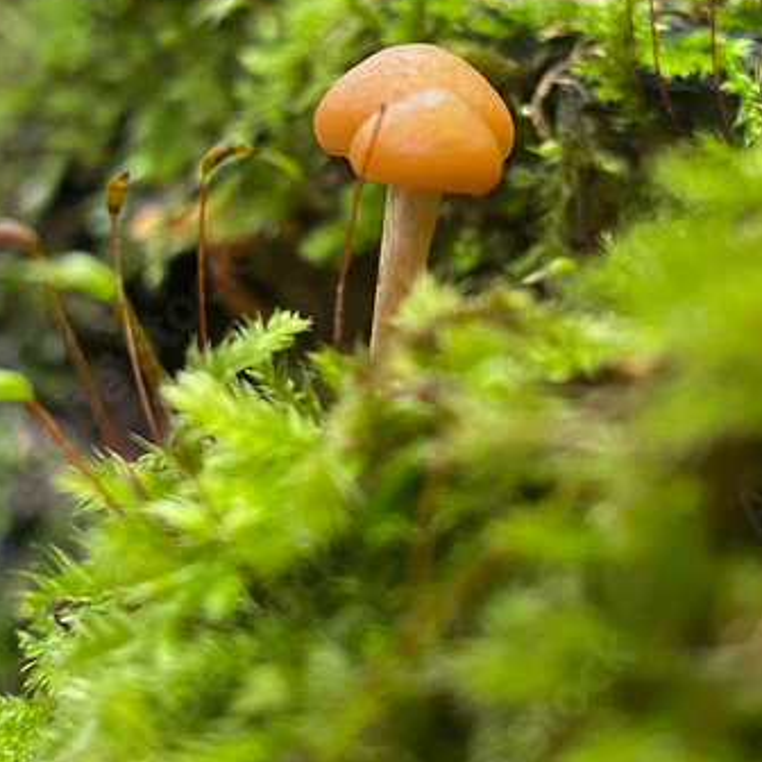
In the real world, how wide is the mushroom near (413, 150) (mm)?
10 mm

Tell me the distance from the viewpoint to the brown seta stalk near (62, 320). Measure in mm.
67 mm

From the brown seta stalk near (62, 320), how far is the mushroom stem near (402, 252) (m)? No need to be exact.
0.02 m

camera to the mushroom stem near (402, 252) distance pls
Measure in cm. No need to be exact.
7 cm

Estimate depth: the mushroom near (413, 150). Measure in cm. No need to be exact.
6 cm

